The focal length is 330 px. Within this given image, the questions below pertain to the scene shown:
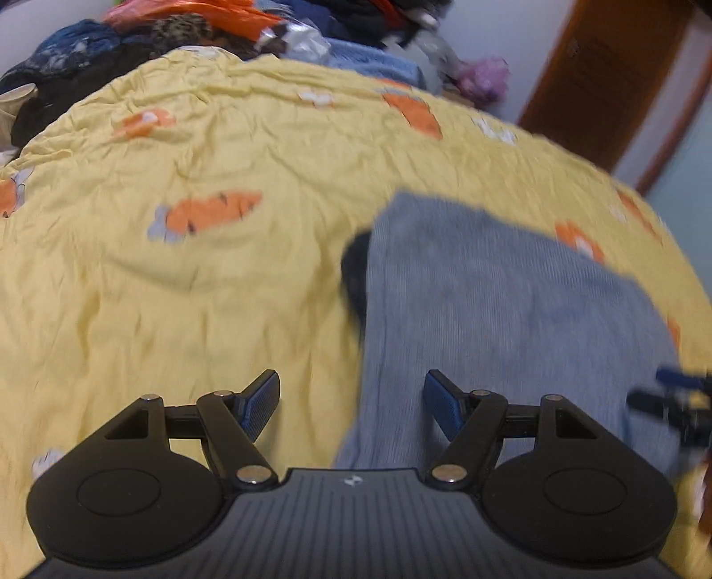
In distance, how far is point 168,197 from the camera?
0.23m

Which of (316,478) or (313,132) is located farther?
(313,132)

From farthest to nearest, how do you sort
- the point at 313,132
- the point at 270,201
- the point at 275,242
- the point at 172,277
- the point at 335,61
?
the point at 335,61, the point at 313,132, the point at 270,201, the point at 275,242, the point at 172,277

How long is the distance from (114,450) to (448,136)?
51.6 centimetres

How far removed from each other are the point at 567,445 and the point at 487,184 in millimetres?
387

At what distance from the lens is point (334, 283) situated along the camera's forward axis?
225 mm

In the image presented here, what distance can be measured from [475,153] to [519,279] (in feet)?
0.93

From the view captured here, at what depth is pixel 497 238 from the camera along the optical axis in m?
0.29

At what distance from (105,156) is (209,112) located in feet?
0.44

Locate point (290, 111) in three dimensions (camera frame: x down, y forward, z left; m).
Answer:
(-0.228, 0.362, 0.077)

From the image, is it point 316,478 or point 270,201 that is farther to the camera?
point 270,201

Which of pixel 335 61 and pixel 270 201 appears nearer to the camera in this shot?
pixel 270 201

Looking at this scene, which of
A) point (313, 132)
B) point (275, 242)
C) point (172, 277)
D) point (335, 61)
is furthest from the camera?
point (335, 61)

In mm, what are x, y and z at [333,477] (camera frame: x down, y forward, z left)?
(36, 59, 4)

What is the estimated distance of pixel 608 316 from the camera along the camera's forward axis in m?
0.25

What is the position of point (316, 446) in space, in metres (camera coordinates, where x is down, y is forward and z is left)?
(0.078, 0.160, 0.019)

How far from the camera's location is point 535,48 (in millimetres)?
1487

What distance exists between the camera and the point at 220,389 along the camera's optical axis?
0.17m

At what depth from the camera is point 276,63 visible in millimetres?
502

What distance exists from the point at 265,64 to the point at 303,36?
8.36 inches

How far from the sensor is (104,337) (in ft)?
0.52

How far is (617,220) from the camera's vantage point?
46.5cm

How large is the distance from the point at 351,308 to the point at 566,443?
0.544ft
